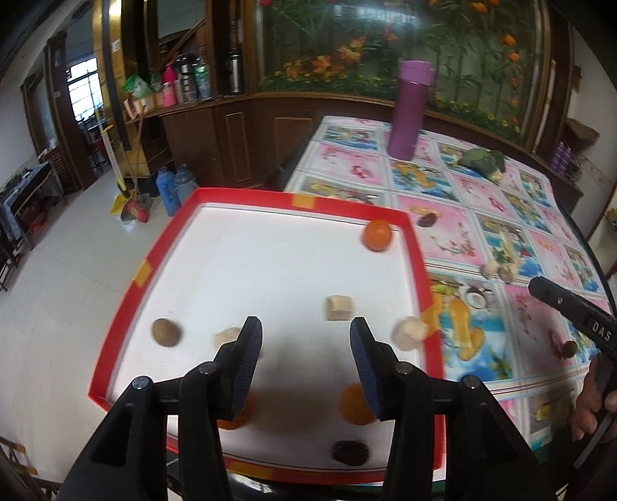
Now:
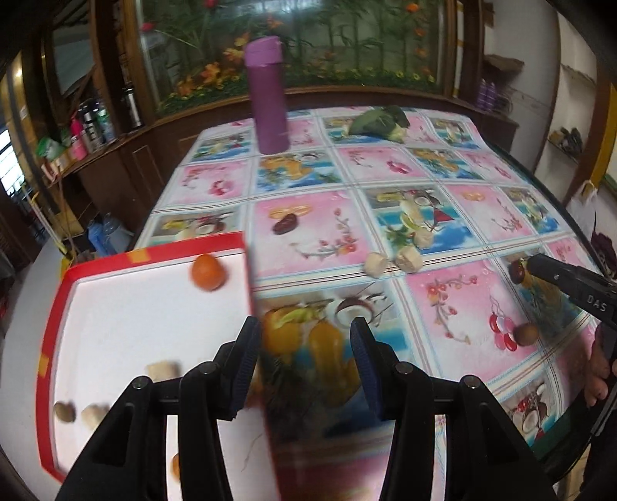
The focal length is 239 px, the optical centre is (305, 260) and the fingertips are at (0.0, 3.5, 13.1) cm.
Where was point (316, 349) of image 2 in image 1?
[454, 316]
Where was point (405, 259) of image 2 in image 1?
[509, 271]
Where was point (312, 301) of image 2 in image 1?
[450, 282]
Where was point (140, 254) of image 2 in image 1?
[307, 200]
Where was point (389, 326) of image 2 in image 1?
[495, 313]
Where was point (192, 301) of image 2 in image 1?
[358, 255]
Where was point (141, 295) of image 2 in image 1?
[299, 237]
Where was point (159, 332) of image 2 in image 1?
[324, 274]
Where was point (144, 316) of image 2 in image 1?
[304, 256]
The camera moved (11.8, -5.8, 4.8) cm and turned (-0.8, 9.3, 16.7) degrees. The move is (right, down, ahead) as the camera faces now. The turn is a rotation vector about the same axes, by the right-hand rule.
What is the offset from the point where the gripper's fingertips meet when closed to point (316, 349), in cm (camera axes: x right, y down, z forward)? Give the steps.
In image 1: (454, 316)
Lens distortion: too large to triangulate
Depth by eye ≈ 18.0 cm
Right of the camera ≈ 0.8 cm
Down from the camera ≈ 7.1 cm
Offset = (right, down, depth) - fingertips = (0.8, 7.1, 18.0) - (0.0, 3.5, 13.1) = (0.8, 3.6, 4.9) cm
Between the fingers? no
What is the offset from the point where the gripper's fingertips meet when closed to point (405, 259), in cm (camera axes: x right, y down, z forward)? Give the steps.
In image 1: (509, 271)
Lens distortion: too large to triangulate
Depth by eye ≈ 21.0 cm
Right of the camera ≈ 9.3 cm
Down from the camera ≈ -0.1 cm
Offset = (right, down, depth) - fingertips = (9.3, -0.1, 21.0) - (0.0, 3.5, 13.1) = (9.3, -3.6, 7.9) cm
Between the fingers? no
